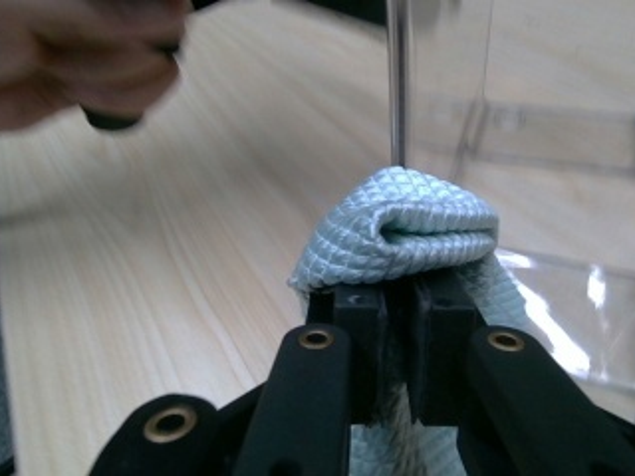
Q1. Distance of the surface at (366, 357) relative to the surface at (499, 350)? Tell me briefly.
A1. Around 0.9 inches, point to point.

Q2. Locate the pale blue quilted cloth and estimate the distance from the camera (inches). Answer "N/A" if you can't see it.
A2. (413, 238), 3.4 inches

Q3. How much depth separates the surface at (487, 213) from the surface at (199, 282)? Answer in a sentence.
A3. My estimate is 3.9 inches.

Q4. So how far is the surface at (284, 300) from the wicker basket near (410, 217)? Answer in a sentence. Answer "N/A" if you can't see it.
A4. N/A

